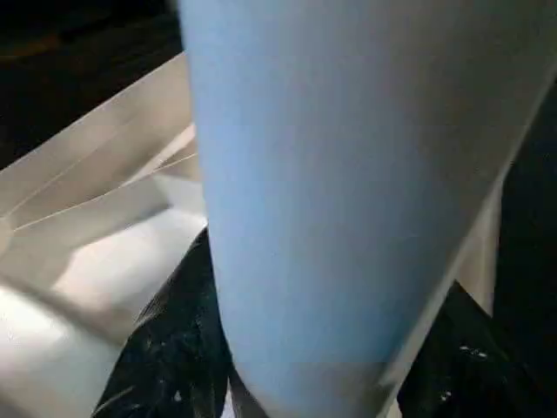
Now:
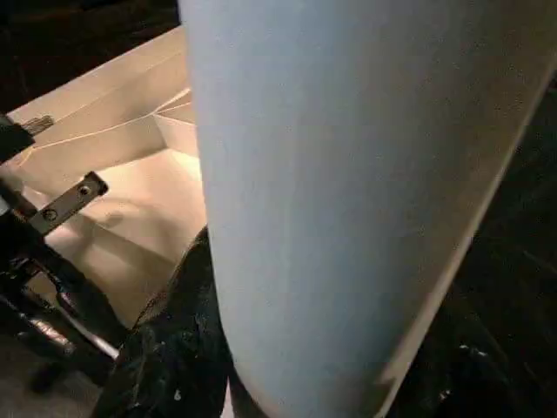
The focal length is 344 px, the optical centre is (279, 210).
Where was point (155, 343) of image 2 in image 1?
on the gripper
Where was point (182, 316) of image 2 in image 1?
on the gripper
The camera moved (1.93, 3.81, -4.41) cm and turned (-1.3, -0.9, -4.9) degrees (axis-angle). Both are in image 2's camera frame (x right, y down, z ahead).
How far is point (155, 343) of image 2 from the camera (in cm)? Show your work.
In image 1: it moves with the camera, so can't triangulate
Estimated depth ≈ 6.1 cm
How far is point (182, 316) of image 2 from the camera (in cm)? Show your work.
In image 1: it moves with the camera, so can't triangulate
Estimated depth ≈ 6.6 cm
